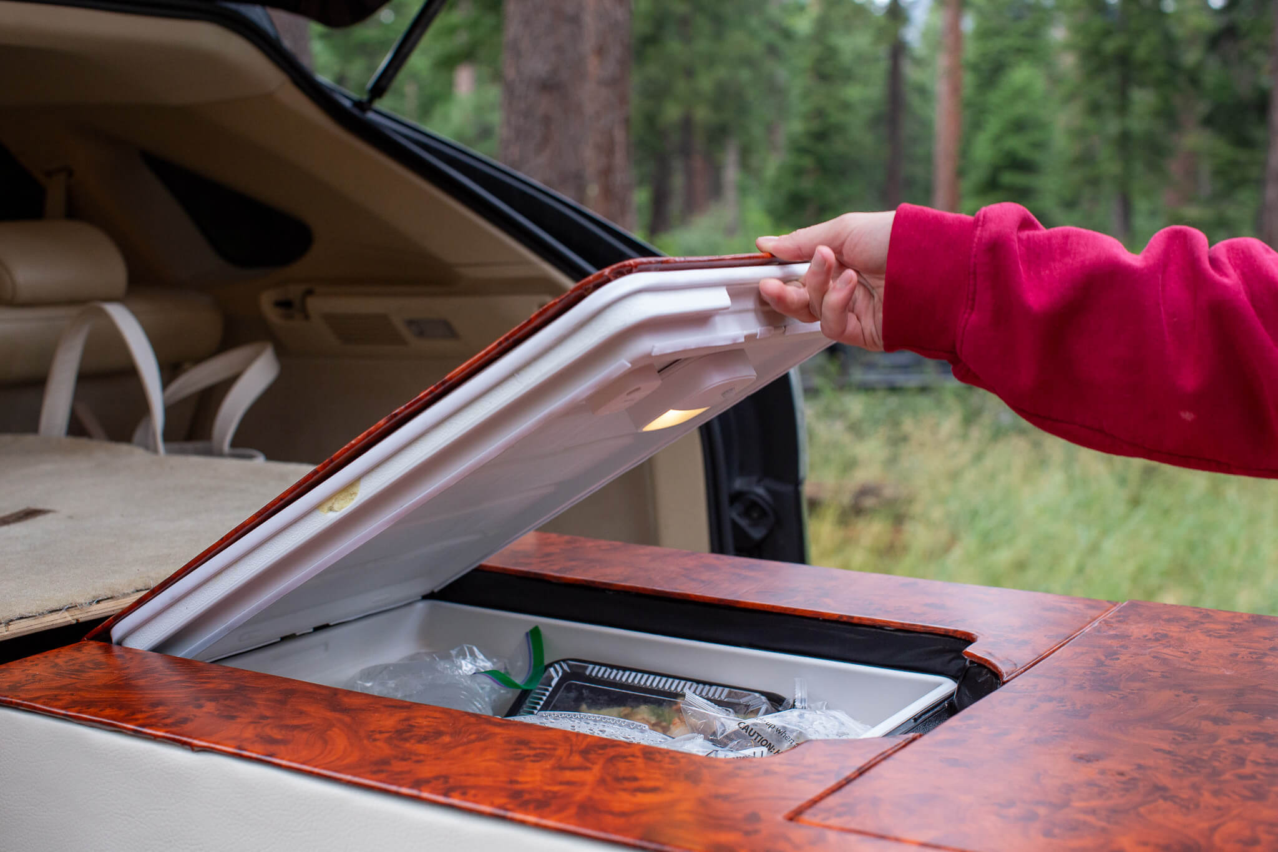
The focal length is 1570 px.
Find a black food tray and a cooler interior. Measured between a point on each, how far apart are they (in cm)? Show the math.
Black food tray: pixel (629, 693), depth ≈ 108.3 cm
Cooler interior: pixel (592, 645), depth ≈ 112.6 cm
Gap in the image plane ≈ 3.8 cm
Depth gap = 112.6 − 108.3 = 4.3 cm
Total distance = √(gap in the image plane² + depth gap²) = √(3.8² + 4.3²) = 5.7 cm
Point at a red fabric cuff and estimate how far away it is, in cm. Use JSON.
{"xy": [926, 280], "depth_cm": 86.2}
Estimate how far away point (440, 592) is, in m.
1.201
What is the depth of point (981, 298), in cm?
84.9
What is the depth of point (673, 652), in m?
1.094
